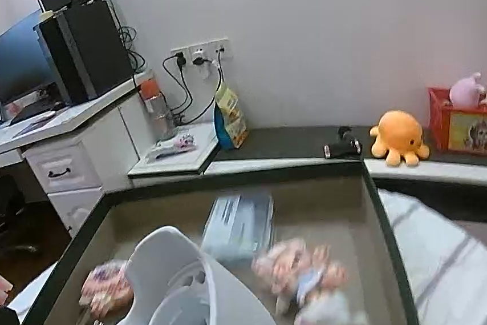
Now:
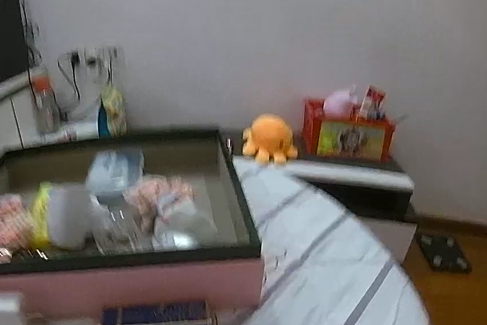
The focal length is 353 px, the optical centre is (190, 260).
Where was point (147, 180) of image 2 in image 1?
[280, 243]
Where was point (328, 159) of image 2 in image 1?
[460, 156]
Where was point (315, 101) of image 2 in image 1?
[439, 89]
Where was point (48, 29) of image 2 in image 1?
[146, 31]
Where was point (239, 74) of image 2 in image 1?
[357, 64]
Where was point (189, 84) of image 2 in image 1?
[306, 78]
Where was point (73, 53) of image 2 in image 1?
[178, 53]
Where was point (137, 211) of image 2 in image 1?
[269, 287]
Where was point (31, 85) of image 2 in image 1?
[138, 89]
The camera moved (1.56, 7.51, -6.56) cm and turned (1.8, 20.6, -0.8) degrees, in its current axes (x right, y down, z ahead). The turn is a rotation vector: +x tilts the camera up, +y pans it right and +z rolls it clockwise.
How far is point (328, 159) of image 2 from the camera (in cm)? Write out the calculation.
In image 1: (460, 156)
Lens distortion: too large to triangulate
Depth by eye ≈ 115.9 cm
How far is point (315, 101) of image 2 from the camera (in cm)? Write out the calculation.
In image 1: (439, 89)
Lens distortion: too large to triangulate
Depth by eye ≈ 123.3 cm
